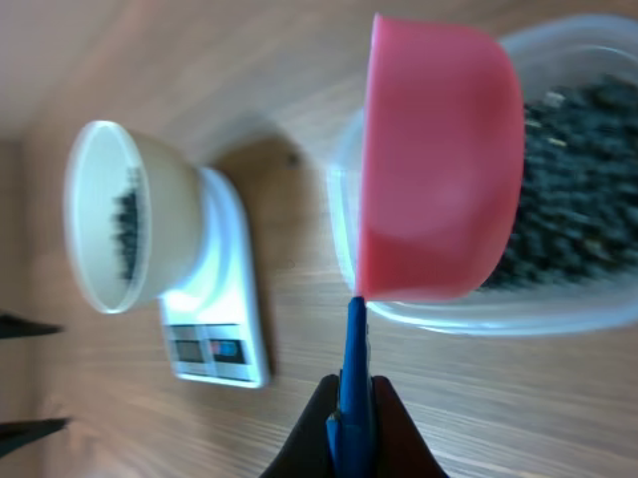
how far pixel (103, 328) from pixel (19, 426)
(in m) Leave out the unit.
0.251
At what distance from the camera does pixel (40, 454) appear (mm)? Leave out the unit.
999
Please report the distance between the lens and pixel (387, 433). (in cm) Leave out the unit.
6.5
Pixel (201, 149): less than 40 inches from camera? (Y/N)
Y.
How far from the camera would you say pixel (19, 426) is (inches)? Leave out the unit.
17.8
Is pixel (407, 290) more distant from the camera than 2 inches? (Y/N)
Y.
